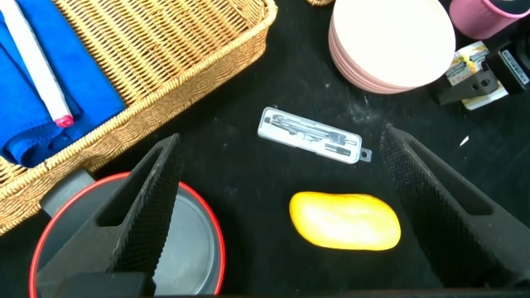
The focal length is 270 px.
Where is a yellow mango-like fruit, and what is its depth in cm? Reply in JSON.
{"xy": [343, 222], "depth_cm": 26.5}
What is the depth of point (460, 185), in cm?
8.3
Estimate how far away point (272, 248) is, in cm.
29.0
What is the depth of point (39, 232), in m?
0.26
